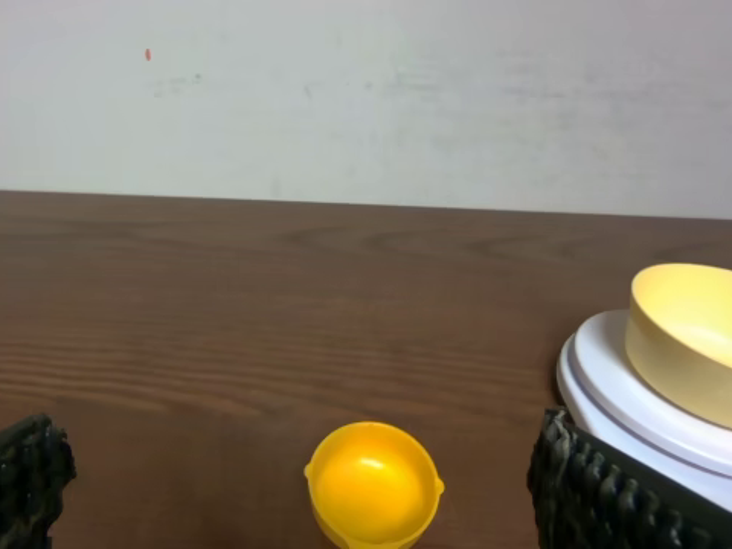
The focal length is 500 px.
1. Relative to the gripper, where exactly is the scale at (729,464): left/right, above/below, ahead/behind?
Right 22.1 centimetres / down 12.8 centimetres / forward 11.5 centimetres
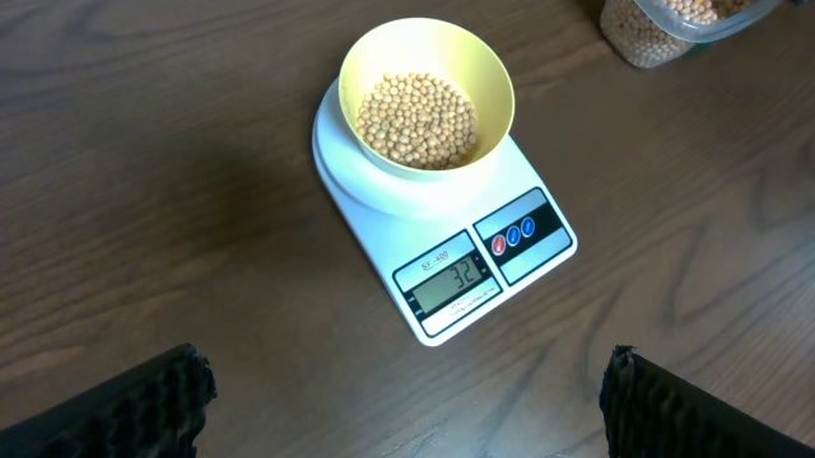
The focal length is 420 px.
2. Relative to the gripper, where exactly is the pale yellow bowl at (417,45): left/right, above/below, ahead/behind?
Right 0.4 centimetres / up 6.0 centimetres / forward 26.1 centimetres
